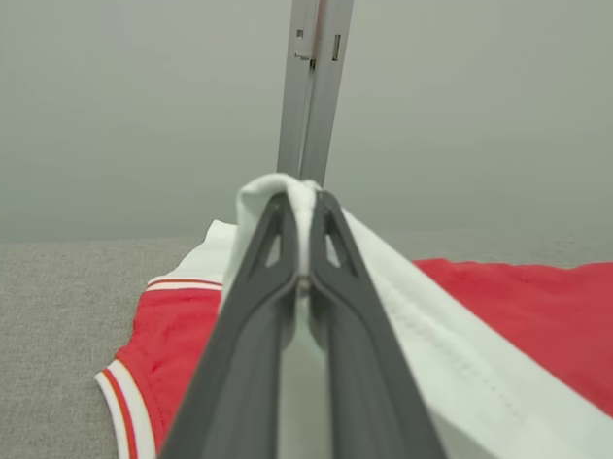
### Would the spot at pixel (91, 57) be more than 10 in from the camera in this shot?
Yep.

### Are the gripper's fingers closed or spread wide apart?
They are closed around something.

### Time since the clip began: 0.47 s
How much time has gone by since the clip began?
0.47 s

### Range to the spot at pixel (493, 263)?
15.3 in or so.

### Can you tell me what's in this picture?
A dark gripper is pinching white fabric beside red cloth with white striped trim on a grey surface, with a metal post and a pale wall or panel behind.

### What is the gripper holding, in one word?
Fabric

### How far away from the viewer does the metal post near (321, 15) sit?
23.5 in from the camera.

